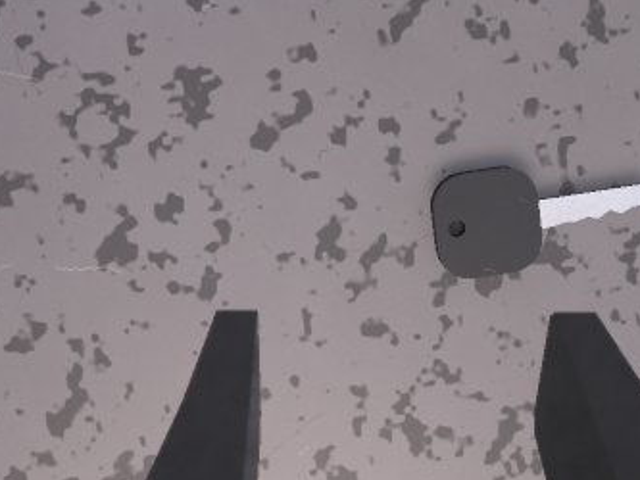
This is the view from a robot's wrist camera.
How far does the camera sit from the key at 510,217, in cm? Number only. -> 22.7
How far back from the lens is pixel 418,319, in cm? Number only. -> 23.3
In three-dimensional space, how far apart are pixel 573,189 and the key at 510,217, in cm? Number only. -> 1.7
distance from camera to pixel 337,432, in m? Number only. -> 0.236
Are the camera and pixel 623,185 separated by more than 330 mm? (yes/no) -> no
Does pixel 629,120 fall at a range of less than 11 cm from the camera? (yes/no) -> no
